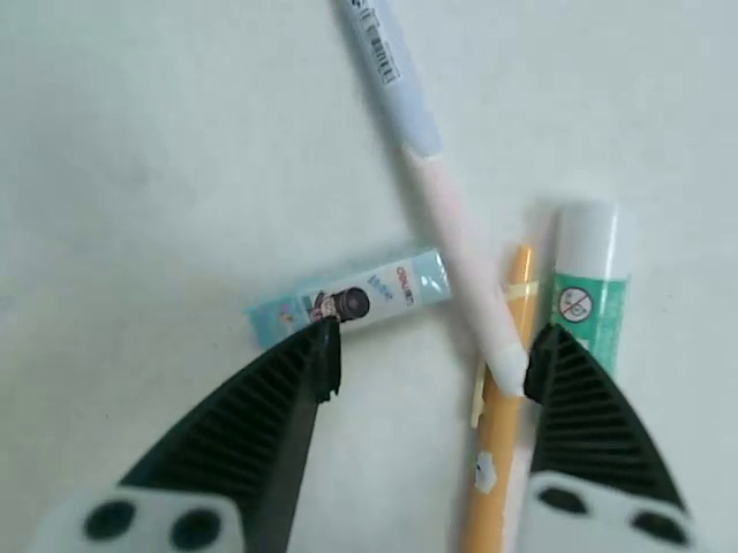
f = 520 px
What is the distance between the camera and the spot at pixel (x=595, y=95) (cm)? 15.5 centimetres
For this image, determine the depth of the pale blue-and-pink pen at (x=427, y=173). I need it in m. 0.152 metres
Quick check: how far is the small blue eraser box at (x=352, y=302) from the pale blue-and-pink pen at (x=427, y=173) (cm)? 4.4 centimetres
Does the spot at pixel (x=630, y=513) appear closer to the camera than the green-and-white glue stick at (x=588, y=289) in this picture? yes
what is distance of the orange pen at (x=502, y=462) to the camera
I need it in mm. 162 millimetres
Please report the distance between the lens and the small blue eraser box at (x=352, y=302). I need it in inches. 6.1 inches
